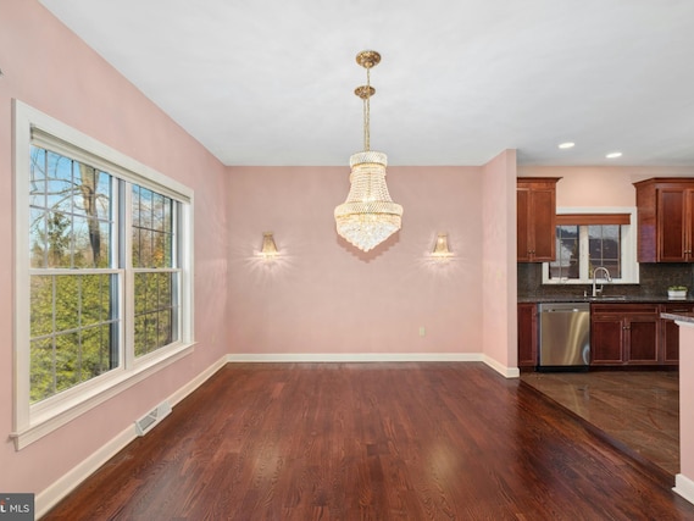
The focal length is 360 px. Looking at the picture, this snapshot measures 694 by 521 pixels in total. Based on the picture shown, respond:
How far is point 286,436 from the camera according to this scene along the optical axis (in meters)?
2.87

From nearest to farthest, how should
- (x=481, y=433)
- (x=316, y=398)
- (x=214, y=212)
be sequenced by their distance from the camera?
(x=481, y=433) → (x=316, y=398) → (x=214, y=212)

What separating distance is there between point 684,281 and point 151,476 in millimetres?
6880

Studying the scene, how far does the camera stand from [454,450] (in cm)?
266

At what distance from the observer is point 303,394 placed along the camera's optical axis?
3.80 metres

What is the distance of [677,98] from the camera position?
317cm

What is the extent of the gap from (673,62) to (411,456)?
3.38 m

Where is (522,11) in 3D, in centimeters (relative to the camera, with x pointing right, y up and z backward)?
(100, 142, -207)

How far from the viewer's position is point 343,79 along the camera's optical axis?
2790 millimetres

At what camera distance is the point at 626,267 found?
5.31 meters

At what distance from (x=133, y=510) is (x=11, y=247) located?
5.12ft

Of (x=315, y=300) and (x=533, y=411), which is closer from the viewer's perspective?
(x=533, y=411)

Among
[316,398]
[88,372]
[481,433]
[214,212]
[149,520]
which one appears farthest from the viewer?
[214,212]

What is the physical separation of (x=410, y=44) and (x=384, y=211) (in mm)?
1095

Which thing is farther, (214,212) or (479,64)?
(214,212)

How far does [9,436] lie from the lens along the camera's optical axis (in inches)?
68.8

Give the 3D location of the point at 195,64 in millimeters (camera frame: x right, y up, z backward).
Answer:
(-1086, 1406, -2551)

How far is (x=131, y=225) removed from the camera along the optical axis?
113 inches

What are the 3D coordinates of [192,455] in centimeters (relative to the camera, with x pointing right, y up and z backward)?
(-112, -140, -257)

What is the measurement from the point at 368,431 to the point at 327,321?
7.57ft

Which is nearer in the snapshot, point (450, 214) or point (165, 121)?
point (165, 121)

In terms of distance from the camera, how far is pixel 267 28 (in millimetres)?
2187

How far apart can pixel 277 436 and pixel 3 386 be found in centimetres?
179
